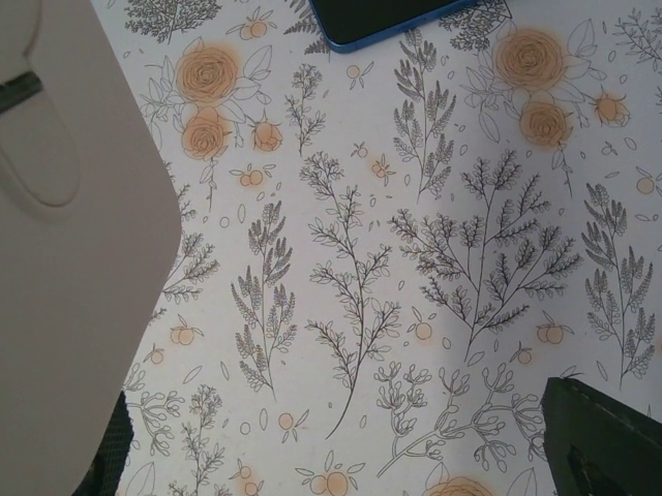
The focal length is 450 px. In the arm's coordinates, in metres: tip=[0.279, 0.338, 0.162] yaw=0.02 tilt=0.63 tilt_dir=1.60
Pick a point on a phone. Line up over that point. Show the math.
Phone: pixel (357, 21)
Spot straight below the gripper: (345, 365)
Error right in the image: about 0.008 m
Error up in the image: about 0.203 m
Image right, in the arm's axes = (cos(yaw), sin(yaw)) = (cos(0.02), sin(0.02)) = (1.000, 0.020)
Image up, in the arm's axes = (-sin(yaw), cos(yaw)) = (-0.020, 1.000)
Move = error right * image right + error up * image up = 0.008 * (1.000, 0.020) + 0.203 * (-0.020, 1.000) = (0.004, 0.203) m
Goal = tip + move = (0.279, 0.338) + (0.004, 0.203) = (0.283, 0.541) m
Length of the move = sqrt(0.004^2 + 0.203^2) = 0.203 m
Lined up to begin with (within 0.02 m)? 0.203 >= 0.02, so no
